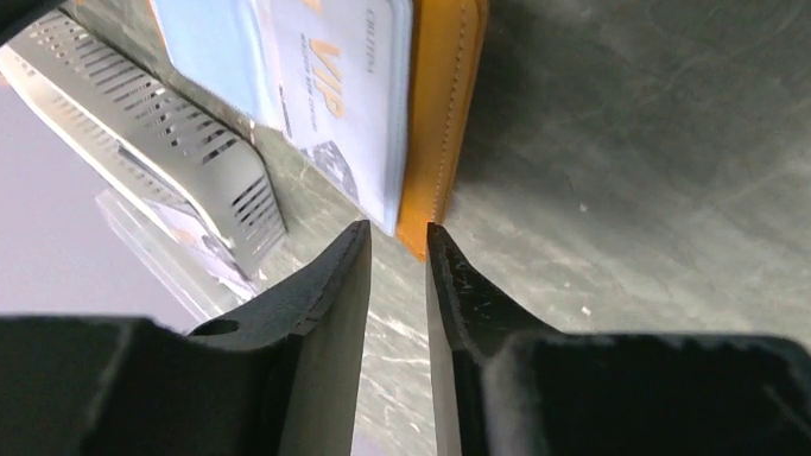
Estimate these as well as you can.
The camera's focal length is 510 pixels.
### If you want to line up with the white basket seen at 112,111, is it a left or a right move?
That's left.

### Measured only along the gripper's pointing direction, how far away from the fingertips is the white basket seen at 112,111?
About 3.8 in.

